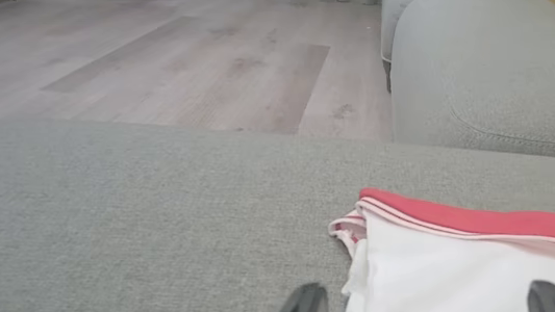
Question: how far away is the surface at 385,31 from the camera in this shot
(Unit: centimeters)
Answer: 184

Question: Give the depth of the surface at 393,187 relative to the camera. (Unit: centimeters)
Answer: 31

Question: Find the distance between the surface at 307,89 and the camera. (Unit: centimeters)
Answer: 178

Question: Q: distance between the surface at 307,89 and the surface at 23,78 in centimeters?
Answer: 81

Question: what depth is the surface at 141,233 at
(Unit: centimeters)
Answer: 27

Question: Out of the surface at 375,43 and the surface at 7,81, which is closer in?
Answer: surface at 7,81

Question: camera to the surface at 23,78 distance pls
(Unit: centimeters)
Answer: 176

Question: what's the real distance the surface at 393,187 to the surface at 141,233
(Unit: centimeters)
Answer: 14

